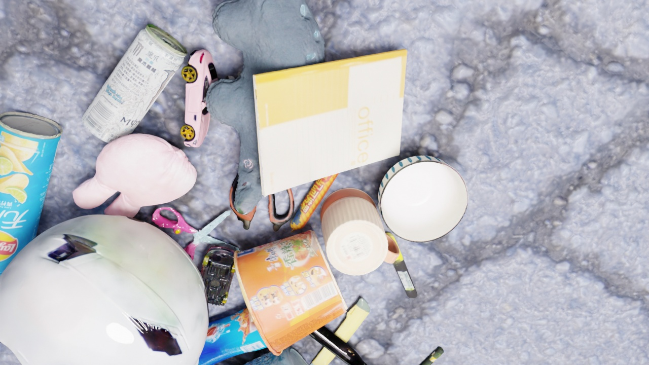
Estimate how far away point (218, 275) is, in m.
0.66
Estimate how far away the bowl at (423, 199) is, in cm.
63.0
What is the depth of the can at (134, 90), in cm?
56.7
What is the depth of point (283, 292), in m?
0.58
